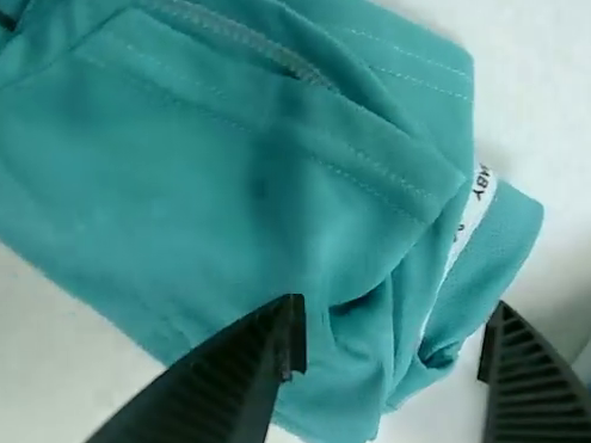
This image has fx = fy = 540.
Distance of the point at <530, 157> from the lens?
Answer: ~0.167 metres
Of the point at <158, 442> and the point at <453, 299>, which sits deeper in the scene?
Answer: the point at <453, 299>
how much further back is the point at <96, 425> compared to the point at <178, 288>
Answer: ~0.027 metres
